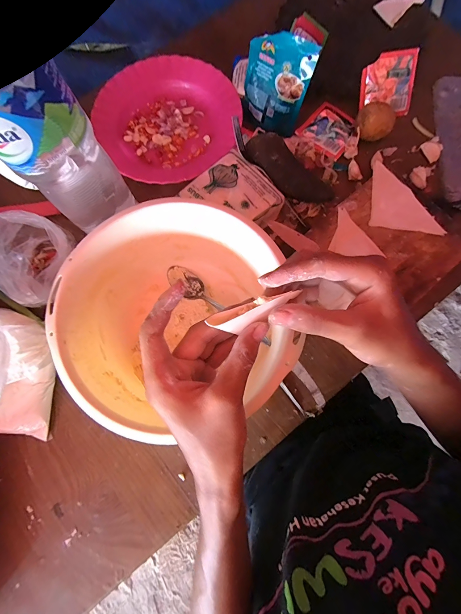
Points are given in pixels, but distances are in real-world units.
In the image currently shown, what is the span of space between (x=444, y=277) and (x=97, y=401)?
0.446 metres

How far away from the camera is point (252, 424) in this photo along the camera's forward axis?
0.353 m

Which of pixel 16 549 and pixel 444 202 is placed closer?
pixel 16 549

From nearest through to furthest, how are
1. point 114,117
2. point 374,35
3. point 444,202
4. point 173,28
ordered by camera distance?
point 444,202 → point 114,117 → point 374,35 → point 173,28

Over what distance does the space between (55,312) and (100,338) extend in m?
0.063

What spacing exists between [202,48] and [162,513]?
2.380 ft

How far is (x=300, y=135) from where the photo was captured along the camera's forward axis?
43.4 cm

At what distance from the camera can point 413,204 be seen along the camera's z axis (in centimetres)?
38.9

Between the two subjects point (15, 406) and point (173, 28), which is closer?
point (15, 406)

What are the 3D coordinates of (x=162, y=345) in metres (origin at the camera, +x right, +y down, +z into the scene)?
(-0.048, 0.027, 0.198)

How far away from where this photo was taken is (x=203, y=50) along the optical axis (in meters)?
0.497

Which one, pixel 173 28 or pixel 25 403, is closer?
pixel 25 403

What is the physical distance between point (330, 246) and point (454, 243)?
0.558ft

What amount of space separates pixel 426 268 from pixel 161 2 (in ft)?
2.617

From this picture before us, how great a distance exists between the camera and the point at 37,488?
1.114ft

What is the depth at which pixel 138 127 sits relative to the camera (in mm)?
437

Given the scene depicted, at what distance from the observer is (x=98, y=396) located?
0.274 meters

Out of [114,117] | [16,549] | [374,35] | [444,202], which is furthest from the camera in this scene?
[374,35]

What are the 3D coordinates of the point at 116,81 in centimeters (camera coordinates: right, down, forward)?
(-17.6, -34.9, 43.3)

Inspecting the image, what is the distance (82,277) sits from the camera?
1.022ft

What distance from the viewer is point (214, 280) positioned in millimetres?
388

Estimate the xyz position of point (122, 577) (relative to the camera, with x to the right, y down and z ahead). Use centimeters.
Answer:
(-12.3, 31.0, 32.0)
